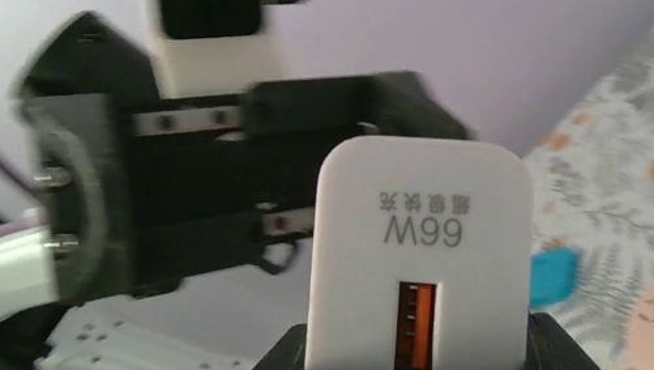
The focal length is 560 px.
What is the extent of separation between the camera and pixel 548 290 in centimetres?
52.6

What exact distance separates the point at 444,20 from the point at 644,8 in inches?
10.94

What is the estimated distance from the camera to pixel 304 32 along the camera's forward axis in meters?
0.695

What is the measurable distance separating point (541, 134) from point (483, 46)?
0.154 metres

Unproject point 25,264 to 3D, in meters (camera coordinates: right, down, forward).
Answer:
(-0.207, 0.054, 0.427)

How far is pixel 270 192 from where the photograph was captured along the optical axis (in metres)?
0.225

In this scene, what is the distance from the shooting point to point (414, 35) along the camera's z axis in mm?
699

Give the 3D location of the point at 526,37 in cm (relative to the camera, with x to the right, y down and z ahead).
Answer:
(26.4, -19.5, 70.2)

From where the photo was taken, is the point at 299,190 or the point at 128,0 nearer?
the point at 299,190

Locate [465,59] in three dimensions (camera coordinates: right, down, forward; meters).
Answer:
(0.182, -0.165, 0.712)

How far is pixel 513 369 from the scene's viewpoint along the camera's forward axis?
0.258 ft

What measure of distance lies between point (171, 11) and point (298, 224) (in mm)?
92

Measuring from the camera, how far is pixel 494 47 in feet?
2.317

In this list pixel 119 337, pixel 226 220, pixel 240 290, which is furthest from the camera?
pixel 240 290

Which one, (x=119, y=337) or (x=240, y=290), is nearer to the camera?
(x=119, y=337)

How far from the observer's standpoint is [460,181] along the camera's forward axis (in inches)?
3.15

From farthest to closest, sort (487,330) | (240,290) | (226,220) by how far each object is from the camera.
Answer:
(240,290) → (226,220) → (487,330)

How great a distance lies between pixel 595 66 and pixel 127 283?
71.1cm

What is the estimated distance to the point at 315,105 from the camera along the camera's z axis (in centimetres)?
22.3

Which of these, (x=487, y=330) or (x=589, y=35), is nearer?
(x=487, y=330)

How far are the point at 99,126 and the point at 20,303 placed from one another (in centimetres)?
35.6

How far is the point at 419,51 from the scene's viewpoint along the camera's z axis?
70.7 centimetres

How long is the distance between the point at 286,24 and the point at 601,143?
402 millimetres
